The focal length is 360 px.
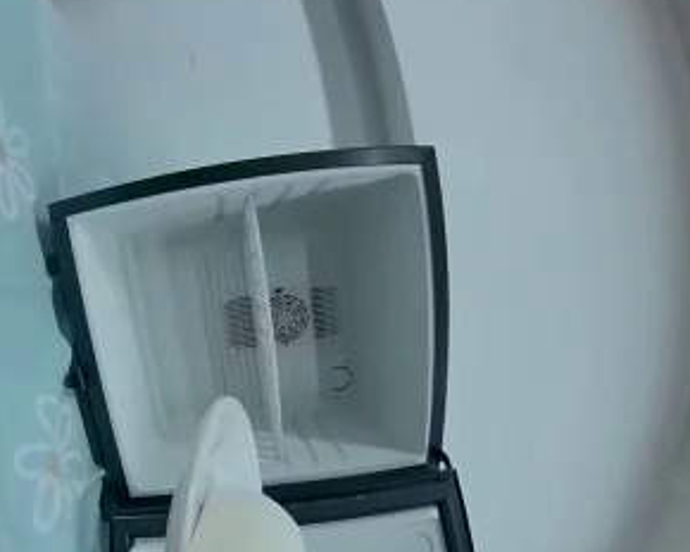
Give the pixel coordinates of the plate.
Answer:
(212, 479)

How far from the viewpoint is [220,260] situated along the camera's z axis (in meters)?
0.58

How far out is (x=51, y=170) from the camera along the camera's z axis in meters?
0.39

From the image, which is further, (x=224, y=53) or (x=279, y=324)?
(x=224, y=53)

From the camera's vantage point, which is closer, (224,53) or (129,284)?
(129,284)

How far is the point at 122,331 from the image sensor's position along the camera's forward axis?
44.3 cm

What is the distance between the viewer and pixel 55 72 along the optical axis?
0.46 metres

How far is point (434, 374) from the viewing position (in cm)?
46.5

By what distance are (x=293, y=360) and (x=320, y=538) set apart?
31.8 centimetres

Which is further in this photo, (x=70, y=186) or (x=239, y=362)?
(x=239, y=362)

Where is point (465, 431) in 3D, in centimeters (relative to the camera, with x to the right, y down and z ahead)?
(37.9, 43.1, 106.1)

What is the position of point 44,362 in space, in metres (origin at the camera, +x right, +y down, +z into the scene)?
(-0.303, 0.075, 0.275)

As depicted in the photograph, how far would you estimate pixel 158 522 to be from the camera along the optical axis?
318 mm

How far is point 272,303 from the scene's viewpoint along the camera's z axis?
0.60 meters

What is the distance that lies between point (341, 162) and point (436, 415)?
0.33 m

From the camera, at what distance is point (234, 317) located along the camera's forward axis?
0.59 meters

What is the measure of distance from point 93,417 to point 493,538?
56.99 inches

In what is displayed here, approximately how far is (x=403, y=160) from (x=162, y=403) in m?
0.52
